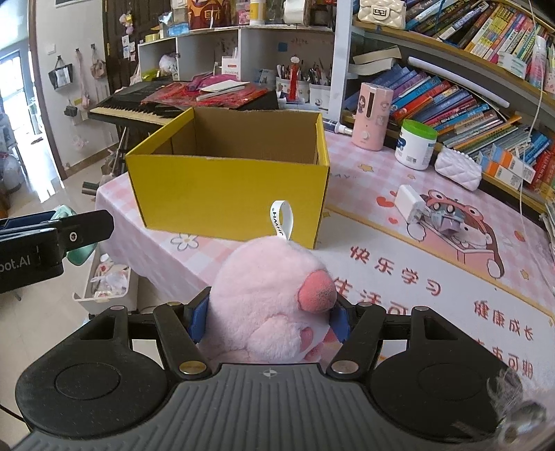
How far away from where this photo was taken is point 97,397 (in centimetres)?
3.8

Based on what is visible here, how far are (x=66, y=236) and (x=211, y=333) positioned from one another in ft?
0.288

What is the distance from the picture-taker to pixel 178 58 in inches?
39.10

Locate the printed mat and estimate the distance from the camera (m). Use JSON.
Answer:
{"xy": [433, 284], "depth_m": 0.291}

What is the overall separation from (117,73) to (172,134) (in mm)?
2306

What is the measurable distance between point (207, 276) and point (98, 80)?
105.92 inches

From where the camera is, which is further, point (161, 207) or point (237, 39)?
point (237, 39)

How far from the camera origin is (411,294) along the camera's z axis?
28.2 centimetres

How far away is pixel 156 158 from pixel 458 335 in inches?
12.19

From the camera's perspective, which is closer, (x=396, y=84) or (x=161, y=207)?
(x=161, y=207)

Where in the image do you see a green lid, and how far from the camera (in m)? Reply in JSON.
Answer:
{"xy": [419, 129], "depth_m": 0.510}

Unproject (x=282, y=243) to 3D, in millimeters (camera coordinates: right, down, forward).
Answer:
(7, 6, 124)

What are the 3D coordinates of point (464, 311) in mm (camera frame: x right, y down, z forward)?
(260, 107, 256)

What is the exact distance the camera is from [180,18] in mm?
892

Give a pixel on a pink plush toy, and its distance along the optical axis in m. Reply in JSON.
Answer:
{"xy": [271, 298], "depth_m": 0.104}

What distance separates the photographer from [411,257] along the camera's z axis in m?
0.330

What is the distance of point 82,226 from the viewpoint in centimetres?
11.3

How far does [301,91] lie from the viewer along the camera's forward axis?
0.883 meters

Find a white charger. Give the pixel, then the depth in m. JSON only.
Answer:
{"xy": [411, 203], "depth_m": 0.368}

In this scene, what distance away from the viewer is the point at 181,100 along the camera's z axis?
0.727 m

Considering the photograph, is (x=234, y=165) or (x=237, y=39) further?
(x=237, y=39)
